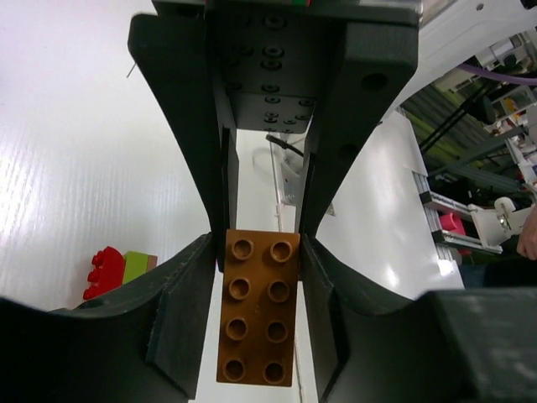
The physical width of the brown brick comes out to 3.0 cm.
The longest measurement of the brown brick is around 6.2 cm.
